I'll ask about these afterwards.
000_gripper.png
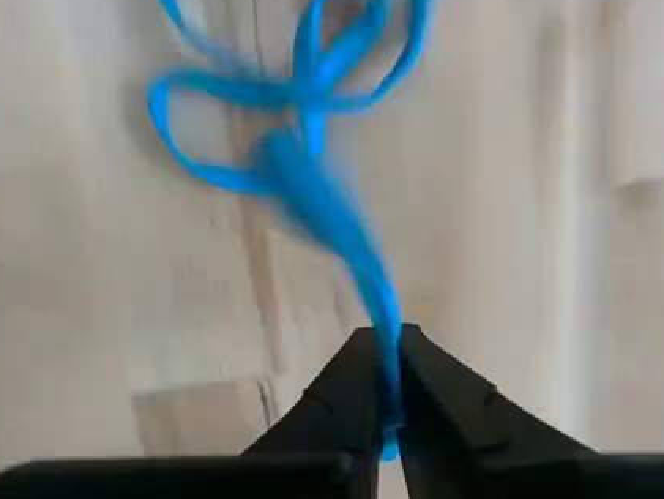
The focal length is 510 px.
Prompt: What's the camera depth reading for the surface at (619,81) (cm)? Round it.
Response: 13 cm

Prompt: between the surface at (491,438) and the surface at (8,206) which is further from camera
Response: the surface at (8,206)

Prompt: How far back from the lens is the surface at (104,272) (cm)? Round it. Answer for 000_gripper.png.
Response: 13 cm

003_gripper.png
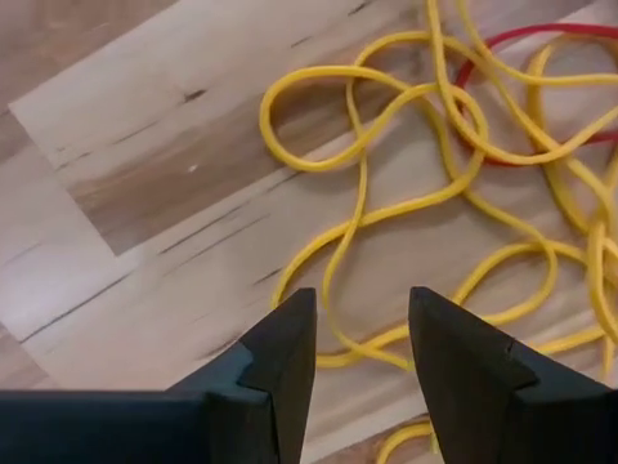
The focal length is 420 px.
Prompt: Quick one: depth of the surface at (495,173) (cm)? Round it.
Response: 10 cm

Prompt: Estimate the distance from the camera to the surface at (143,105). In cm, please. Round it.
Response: 10 cm

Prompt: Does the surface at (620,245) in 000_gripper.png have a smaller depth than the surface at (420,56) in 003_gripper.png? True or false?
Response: false

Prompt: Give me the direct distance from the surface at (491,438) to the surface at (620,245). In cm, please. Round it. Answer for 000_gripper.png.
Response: 11 cm

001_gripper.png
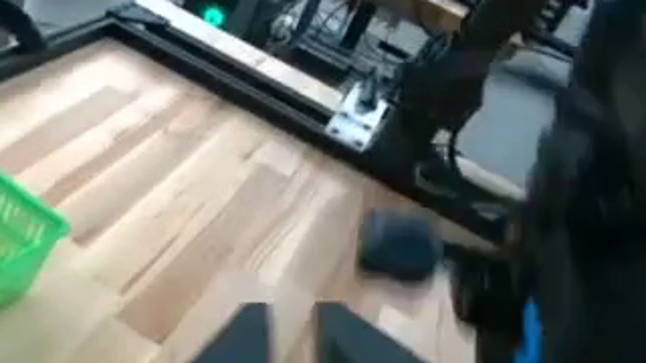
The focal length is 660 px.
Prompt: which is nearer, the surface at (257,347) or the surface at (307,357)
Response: the surface at (257,347)

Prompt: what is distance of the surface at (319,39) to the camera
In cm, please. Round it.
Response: 302 cm

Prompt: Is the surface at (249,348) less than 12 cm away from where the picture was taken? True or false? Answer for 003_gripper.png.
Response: true

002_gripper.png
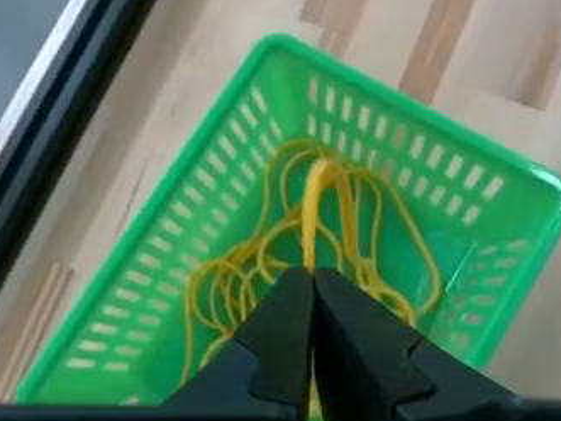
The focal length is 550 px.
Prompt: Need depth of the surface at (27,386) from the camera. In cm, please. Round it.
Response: 17 cm

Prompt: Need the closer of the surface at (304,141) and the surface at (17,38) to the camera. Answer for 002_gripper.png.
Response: the surface at (304,141)

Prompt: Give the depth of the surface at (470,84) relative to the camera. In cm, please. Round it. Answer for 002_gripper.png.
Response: 24 cm

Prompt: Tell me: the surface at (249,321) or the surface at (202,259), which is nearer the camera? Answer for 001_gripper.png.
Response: the surface at (249,321)

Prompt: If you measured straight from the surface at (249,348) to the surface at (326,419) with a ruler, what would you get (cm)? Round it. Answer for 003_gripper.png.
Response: 7 cm

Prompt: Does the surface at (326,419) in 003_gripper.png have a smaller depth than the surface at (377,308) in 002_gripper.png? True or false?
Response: false

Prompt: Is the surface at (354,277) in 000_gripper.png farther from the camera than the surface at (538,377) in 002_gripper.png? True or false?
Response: false

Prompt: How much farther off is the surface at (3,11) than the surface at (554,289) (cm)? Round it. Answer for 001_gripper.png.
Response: 36 cm

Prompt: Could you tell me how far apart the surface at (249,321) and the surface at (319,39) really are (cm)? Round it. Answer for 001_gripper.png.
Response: 300 cm

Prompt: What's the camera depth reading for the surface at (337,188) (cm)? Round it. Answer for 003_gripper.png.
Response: 11 cm

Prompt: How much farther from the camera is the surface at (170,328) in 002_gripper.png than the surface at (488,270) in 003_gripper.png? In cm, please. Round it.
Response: 11 cm

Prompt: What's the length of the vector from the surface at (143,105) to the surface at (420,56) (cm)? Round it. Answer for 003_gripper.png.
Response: 7 cm

